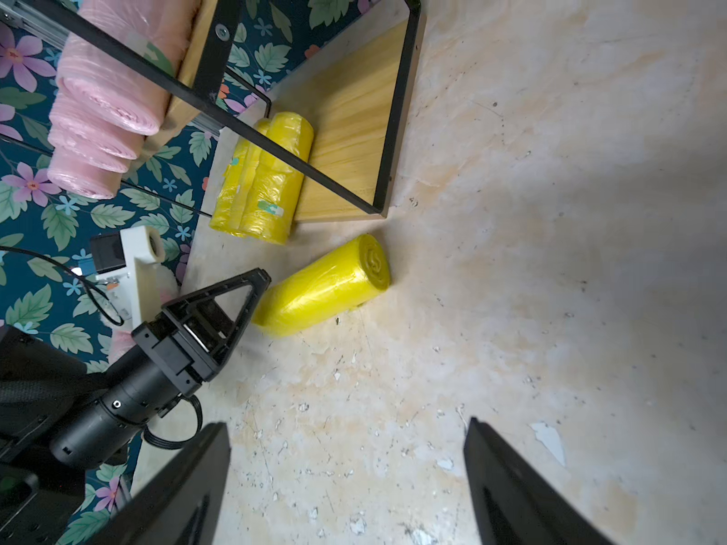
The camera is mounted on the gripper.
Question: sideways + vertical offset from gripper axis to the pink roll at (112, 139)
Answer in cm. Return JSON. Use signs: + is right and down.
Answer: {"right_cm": -15.8, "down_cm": -6.7}

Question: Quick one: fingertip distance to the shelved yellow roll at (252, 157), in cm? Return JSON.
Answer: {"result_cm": 33.7}

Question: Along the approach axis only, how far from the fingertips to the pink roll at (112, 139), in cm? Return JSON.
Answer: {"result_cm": 16.2}

